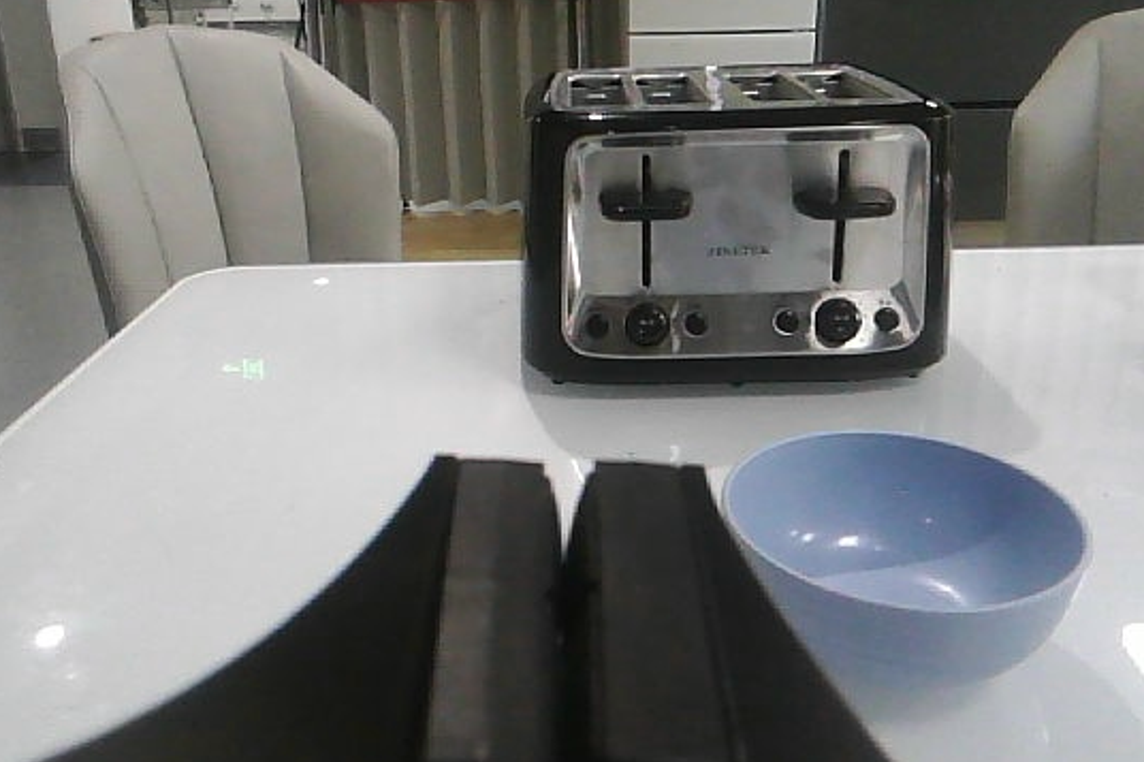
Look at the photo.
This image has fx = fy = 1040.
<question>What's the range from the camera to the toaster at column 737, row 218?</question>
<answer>About 62.9 cm</answer>
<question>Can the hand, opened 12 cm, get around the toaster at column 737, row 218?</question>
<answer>No</answer>
